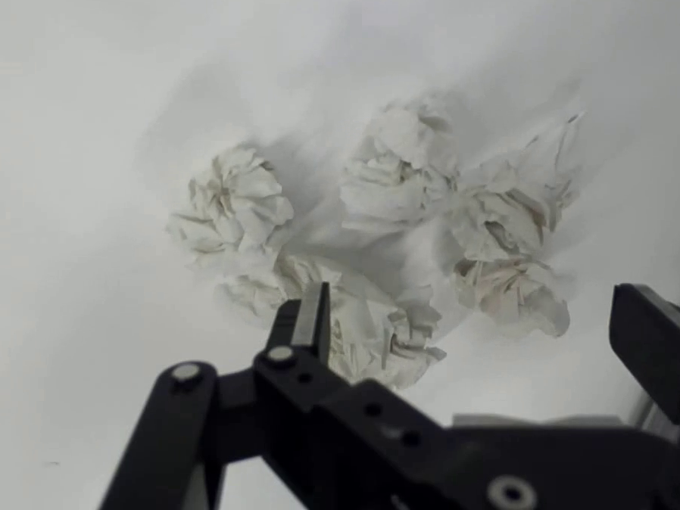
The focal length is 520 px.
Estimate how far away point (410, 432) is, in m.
0.08
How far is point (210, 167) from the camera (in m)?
0.19
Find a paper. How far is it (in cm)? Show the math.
Location: (231, 228)
Opposite edges: (197, 175), (274, 261)
Size in pixels = sqrt((274 - 197)^2 + (261 - 175)^2) = 115 px
Real size ≈ 4.2 cm
Distance from the camera = focal length * real size / size in pixels = 520 * 4.2 / 115 = 19.0 cm
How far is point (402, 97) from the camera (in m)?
0.20
